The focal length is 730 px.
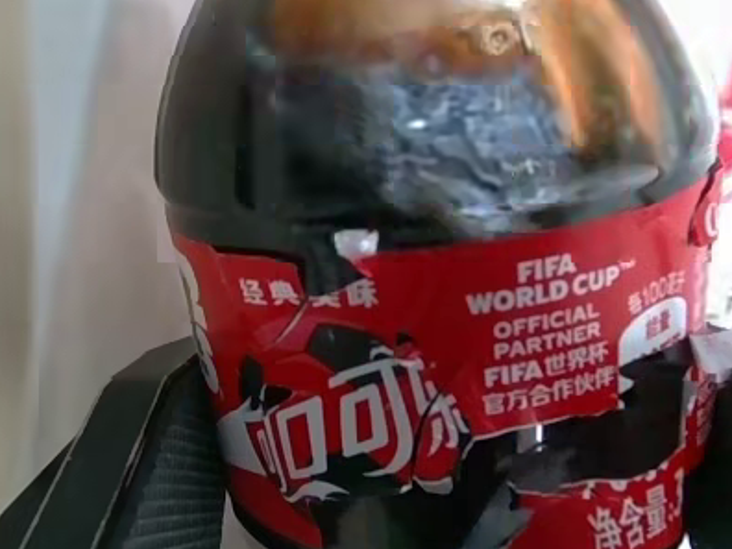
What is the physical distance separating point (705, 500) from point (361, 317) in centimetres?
4.6

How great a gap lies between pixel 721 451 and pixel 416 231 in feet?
0.14

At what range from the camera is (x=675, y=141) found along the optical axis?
0.07 m

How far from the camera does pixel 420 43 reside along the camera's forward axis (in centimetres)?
6.4

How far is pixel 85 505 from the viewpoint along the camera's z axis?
0.210 feet

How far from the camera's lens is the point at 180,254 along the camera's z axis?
7.3 cm

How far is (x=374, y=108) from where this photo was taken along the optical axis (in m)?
0.06

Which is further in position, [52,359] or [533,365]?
[52,359]

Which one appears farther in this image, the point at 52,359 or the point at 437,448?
the point at 52,359

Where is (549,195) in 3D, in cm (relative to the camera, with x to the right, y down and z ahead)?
(1.6, -0.7, 6.3)

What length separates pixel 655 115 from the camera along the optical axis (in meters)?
0.07

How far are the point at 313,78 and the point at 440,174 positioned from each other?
14 millimetres

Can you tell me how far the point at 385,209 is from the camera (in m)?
0.06

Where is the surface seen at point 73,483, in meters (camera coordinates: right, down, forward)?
(-0.027, 0.019, 0.066)

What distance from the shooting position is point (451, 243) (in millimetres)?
63

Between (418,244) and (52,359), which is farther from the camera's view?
(52,359)

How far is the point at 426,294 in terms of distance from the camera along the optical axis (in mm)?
63

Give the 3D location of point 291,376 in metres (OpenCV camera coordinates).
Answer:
(-0.007, 0.009, 0.067)

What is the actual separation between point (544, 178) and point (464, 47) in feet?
0.04

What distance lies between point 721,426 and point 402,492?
0.117ft
